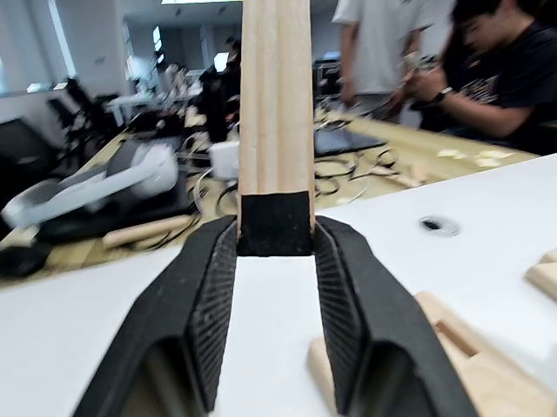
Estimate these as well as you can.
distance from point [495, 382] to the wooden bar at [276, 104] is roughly 252 millimeters
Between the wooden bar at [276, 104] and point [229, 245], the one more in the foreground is point [229, 245].
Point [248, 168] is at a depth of 107 millimeters.
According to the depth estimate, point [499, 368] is 203 millimeters from the camera.
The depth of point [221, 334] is 71 millimeters.
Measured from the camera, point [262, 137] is 110 millimeters away.
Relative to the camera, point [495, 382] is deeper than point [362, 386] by 139 millimeters.
